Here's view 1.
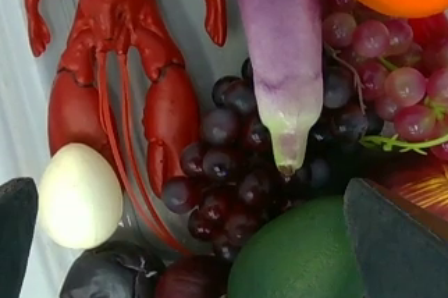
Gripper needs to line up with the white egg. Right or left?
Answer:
left
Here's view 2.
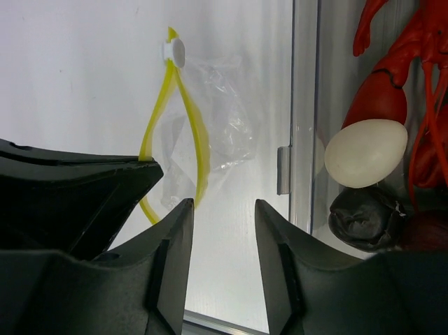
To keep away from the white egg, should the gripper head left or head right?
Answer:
left
